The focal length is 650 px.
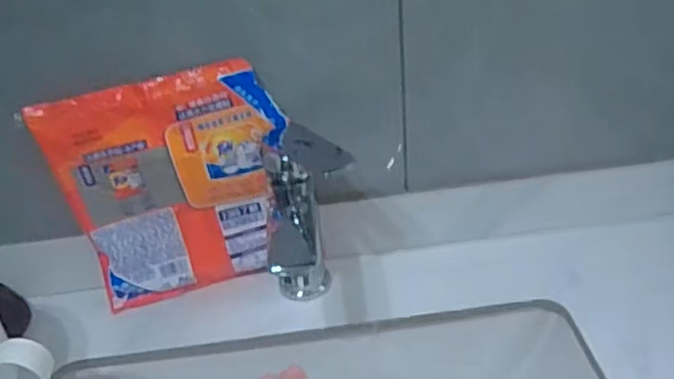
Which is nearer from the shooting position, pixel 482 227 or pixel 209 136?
pixel 209 136

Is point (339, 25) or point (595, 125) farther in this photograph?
point (595, 125)

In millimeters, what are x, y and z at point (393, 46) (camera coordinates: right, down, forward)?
(48, -121, 552)

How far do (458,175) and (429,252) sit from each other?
8.1 cm

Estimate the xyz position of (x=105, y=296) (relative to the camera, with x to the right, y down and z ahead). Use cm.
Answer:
(-22.1, 10.2, 62.3)

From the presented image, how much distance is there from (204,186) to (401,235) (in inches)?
7.76

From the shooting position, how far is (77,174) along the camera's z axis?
0.552 metres

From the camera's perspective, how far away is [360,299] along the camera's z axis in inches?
23.57

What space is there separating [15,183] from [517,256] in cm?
54.2

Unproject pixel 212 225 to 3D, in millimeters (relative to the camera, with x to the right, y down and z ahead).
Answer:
(-114, 33, 598)

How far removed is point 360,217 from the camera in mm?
634

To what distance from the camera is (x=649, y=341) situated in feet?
1.714

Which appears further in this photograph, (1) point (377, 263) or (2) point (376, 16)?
(1) point (377, 263)

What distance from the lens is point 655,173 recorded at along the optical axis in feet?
2.089

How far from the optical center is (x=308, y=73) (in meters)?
0.552

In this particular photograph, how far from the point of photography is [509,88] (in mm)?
583

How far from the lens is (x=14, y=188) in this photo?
72.0cm

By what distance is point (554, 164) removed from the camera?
614 millimetres

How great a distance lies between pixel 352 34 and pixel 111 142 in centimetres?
22.2

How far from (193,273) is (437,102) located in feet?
0.905

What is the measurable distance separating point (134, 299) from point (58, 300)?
0.078 metres
